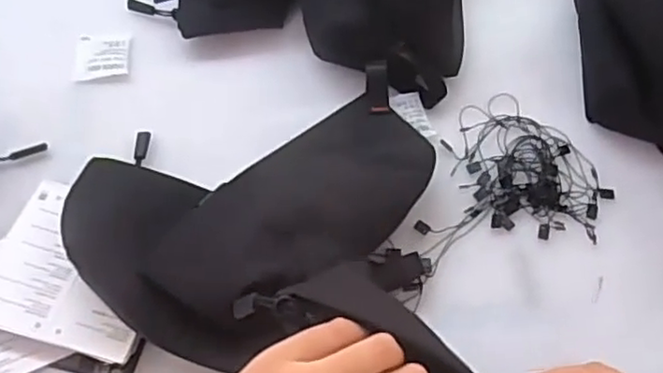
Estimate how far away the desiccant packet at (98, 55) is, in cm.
49.6
